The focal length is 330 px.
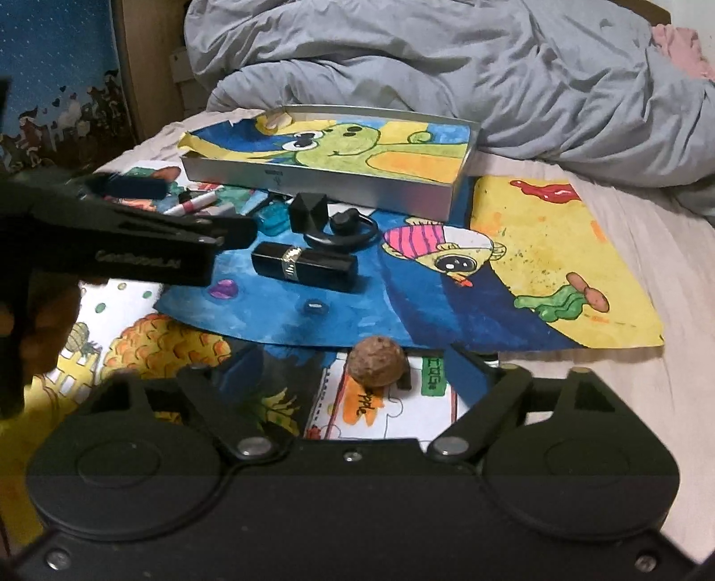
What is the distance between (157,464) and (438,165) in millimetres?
398

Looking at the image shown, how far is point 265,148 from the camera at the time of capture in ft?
1.495

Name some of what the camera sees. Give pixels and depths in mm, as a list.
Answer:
- rumpled grey duvet (492, 67): 406 mm
- small black block (309, 210): 280 mm
- small dark bead (316, 306): 218 mm
- lipstick tube (304, 266): 227 mm
- brown ball (378, 367): 154 mm
- black ear-hook earpiece (344, 228): 277 mm

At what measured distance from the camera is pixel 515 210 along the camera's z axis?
11.86 inches

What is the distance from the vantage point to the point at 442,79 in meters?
0.450

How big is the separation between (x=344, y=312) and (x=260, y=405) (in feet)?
0.261

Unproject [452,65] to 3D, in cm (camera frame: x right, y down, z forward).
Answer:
(15.0, -32.5, 43.3)

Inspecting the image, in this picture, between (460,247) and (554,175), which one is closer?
(460,247)

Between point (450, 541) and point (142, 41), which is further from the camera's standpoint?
point (142, 41)

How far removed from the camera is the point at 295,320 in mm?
210

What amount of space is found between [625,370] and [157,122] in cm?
147.1

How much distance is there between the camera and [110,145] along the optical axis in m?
0.875

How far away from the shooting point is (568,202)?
0.997 ft

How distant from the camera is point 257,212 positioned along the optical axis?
0.980 feet

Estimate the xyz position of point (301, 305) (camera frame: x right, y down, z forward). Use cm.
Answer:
(-3.7, 2.2, 21.9)

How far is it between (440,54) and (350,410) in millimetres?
518

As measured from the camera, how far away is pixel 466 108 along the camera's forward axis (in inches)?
16.91
